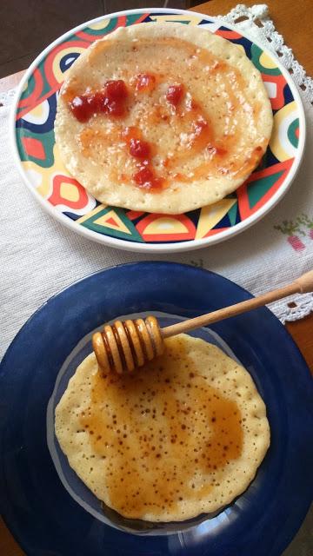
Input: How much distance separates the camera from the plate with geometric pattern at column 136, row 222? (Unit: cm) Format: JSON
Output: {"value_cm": 55.9}
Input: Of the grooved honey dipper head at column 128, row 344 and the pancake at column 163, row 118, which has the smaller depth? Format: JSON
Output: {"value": "grooved honey dipper head"}
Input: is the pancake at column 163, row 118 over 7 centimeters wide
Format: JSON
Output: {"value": true}
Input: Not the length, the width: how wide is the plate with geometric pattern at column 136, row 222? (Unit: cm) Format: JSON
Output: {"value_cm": 19.9}
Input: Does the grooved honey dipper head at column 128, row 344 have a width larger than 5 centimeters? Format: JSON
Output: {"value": false}
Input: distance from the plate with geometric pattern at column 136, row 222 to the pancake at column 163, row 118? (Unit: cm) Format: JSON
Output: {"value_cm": 8.9}
